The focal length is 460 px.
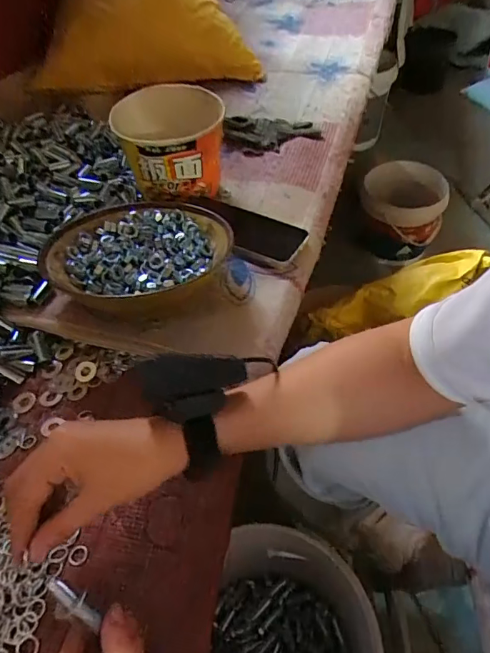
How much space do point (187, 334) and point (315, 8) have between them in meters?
1.077

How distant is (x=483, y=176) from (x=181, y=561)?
53.28 inches

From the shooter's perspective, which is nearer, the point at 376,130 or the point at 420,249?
the point at 420,249

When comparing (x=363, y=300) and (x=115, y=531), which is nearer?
(x=115, y=531)

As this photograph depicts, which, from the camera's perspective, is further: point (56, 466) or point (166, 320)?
point (166, 320)

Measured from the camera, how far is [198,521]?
1.261ft

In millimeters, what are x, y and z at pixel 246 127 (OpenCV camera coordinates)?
(3, -319, 742)

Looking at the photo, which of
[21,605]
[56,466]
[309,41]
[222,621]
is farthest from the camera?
[309,41]

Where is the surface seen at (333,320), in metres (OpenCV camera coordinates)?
(0.160, -0.011, 0.839)

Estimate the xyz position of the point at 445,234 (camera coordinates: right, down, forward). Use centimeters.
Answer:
(59.8, -27.4, 138.0)

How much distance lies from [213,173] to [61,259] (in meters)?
0.231

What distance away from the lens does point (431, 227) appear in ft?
3.698

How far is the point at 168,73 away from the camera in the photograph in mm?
914

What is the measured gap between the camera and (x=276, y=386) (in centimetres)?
34.2

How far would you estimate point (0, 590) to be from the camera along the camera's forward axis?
33.1 centimetres

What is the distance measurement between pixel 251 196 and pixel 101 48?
0.516m

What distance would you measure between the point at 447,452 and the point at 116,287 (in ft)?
1.143

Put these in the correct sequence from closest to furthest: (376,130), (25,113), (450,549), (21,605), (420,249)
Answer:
(21,605), (450,549), (25,113), (420,249), (376,130)

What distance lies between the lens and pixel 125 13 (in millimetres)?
821

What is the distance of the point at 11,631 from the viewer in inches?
12.32

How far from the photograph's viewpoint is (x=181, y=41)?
840 mm

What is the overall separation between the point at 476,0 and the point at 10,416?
8.211 feet

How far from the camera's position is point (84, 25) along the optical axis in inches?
33.75
